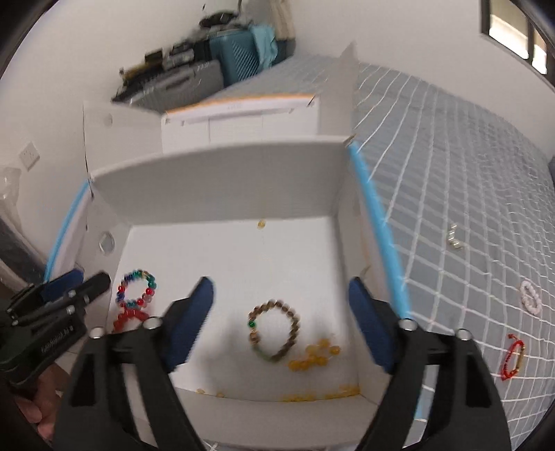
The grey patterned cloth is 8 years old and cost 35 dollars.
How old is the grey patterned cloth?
8 years

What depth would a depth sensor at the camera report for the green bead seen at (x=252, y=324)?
20.5 centimetres

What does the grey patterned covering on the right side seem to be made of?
Fabric

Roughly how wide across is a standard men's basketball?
About 24 cm

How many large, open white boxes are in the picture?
One

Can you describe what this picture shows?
Black gripper fingers reach over an open white box with blue edges that holds beaded bracelets, with a grey patterned cloth beside it.

